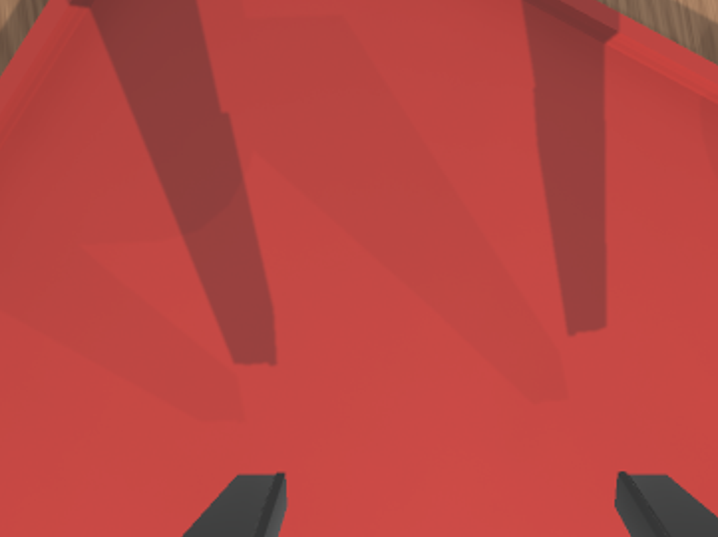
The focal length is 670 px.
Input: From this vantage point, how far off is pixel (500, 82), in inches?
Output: Roughly 6.8 in.
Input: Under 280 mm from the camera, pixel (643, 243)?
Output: yes
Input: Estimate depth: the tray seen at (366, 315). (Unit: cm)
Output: Roughly 16.3 cm.
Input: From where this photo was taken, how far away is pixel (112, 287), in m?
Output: Its depth is about 0.165 m.
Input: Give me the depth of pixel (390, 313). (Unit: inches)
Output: About 6.4 in from the camera.
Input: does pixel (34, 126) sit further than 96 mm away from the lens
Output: yes
